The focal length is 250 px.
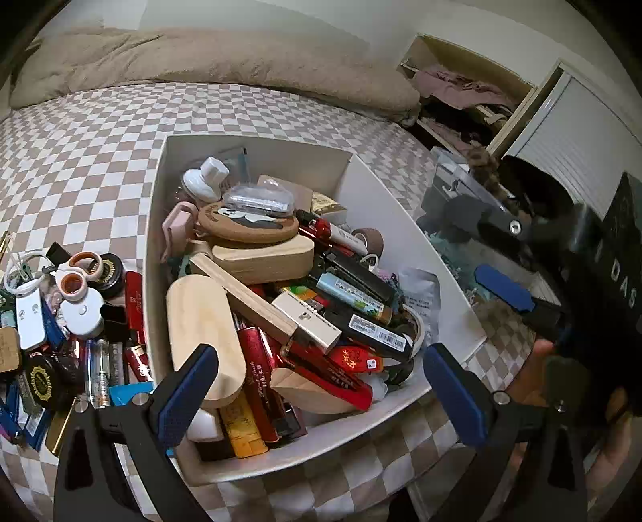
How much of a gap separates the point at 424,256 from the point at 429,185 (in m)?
0.184

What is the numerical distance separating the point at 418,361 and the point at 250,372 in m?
0.173

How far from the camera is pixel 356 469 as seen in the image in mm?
179

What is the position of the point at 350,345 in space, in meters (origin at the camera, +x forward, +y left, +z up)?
(0.191, -0.026, -0.055)

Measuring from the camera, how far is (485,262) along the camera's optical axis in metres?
0.284

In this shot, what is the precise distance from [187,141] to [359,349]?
277 millimetres

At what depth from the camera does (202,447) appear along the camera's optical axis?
0.396 feet

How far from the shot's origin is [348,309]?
0.200 m

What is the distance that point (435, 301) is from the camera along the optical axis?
0.229 metres

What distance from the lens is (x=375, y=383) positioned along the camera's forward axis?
0.634 ft

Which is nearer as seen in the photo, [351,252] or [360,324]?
[360,324]

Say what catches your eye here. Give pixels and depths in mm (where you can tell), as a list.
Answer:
- beige quilt [209, 56]
- white container [405, 237]: 273 mm
- red boxes [321, 374]: 155 mm

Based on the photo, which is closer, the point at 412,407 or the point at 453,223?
the point at 453,223

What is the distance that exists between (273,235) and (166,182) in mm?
144

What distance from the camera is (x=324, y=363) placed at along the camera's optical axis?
160mm

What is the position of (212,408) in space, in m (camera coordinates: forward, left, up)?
(0.123, 0.063, -0.079)

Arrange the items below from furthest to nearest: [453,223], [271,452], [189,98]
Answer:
[189,98]
[271,452]
[453,223]

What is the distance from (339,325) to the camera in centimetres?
18.6
